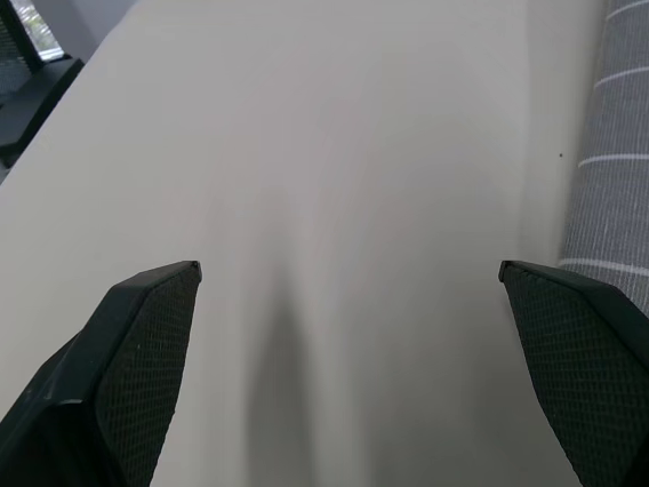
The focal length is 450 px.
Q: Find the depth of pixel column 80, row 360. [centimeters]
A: 6.0 cm
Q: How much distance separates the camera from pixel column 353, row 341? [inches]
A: 5.2 in
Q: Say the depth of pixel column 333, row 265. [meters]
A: 0.149 m
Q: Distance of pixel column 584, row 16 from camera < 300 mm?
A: Yes
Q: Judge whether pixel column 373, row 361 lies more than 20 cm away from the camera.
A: No
